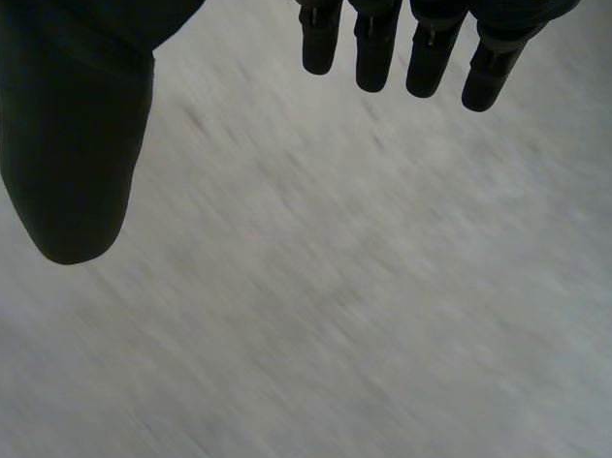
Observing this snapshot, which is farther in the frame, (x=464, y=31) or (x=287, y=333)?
(x=464, y=31)

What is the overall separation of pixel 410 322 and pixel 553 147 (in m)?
0.537

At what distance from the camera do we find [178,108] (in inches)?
23.99

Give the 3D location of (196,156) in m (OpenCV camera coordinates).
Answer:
(-0.176, -0.117, 0.612)

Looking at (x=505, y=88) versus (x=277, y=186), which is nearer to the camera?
(x=277, y=186)

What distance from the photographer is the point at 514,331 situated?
0.778 metres

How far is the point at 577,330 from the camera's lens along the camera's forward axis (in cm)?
83.1

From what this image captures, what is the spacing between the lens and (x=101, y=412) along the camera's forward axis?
54.0 cm

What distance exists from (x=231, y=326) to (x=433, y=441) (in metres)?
0.431

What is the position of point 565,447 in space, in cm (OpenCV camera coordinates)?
(53.6, 45.3, 79.0)

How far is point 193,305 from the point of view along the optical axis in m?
0.591

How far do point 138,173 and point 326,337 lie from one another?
404mm

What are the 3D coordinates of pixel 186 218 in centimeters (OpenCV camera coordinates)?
(-18.7, -1.7, 59.9)

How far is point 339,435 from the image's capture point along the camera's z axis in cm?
64.5

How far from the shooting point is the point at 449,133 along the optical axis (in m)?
0.773

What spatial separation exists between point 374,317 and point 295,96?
0.418m

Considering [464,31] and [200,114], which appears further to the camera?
[464,31]

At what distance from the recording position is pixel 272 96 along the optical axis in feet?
2.168

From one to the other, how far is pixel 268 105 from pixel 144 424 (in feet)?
1.769

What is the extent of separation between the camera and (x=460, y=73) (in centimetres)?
79.6

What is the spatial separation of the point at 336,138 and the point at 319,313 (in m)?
0.311
